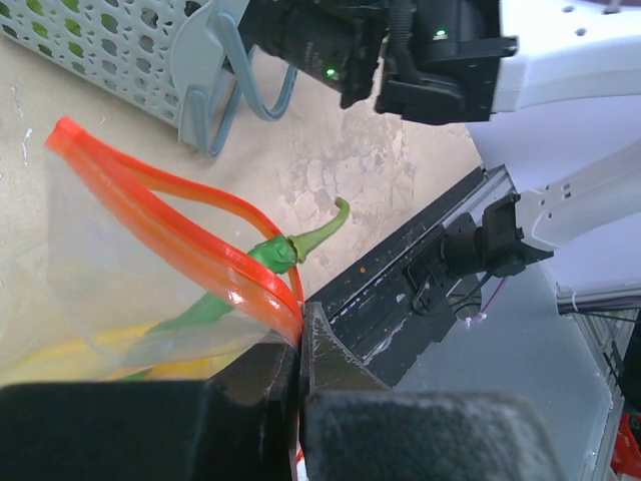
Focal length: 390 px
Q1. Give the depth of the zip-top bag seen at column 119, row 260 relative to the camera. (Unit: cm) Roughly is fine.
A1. around 32 cm

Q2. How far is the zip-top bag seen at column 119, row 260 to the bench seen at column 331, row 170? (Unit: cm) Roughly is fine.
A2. around 26 cm

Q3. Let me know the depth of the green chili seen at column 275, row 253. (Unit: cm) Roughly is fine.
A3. around 20 cm

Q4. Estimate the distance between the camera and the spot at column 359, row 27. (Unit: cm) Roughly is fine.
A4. around 23 cm

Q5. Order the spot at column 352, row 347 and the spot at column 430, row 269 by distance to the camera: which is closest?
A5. the spot at column 352, row 347

